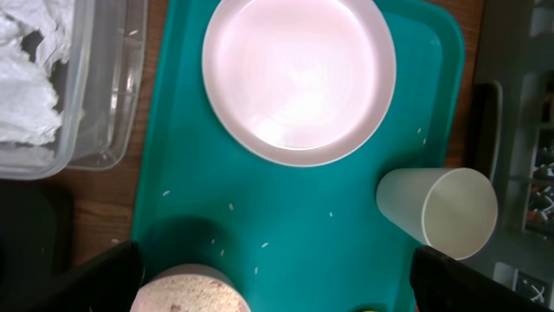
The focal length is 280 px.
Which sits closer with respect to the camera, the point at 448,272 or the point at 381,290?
the point at 448,272

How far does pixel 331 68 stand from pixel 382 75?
0.053 metres

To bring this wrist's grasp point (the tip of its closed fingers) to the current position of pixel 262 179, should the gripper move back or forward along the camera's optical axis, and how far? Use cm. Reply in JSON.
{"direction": "forward", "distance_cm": 18.6}

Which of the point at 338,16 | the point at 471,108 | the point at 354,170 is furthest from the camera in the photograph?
the point at 471,108

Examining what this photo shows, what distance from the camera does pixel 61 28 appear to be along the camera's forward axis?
0.221 meters

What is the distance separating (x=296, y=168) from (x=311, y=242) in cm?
8.0

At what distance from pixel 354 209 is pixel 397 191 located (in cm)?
5.4

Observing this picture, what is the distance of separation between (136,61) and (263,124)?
0.415 ft

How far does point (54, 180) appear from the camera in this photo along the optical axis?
9.73 inches

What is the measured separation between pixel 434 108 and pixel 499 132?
68 millimetres

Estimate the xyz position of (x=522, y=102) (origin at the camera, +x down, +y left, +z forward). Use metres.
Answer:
(-0.054, -0.242, 0.276)

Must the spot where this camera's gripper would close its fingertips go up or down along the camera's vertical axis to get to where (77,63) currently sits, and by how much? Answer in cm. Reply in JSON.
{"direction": "up", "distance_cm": 8.5}

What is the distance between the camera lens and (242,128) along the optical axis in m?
0.265

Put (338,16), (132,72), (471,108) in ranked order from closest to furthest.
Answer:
(132,72), (338,16), (471,108)

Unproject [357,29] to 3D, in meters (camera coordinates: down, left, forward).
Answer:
(-0.126, -0.079, 0.278)

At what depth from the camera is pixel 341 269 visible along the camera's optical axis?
0.306m

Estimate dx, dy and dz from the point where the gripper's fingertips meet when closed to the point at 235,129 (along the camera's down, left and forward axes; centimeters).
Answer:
(-5.9, 3.7, 16.4)

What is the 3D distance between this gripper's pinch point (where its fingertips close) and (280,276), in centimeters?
21.7

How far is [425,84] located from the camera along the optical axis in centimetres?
31.1

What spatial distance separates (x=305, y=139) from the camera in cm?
28.4

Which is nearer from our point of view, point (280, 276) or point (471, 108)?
point (280, 276)

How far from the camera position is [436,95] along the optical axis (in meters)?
0.313

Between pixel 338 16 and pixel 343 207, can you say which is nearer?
pixel 338 16

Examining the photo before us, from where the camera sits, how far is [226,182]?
27.5 centimetres

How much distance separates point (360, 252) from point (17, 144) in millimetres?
331

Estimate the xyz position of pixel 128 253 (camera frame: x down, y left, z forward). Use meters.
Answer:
(0.030, 0.047, 0.087)

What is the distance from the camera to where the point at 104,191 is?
0.256m
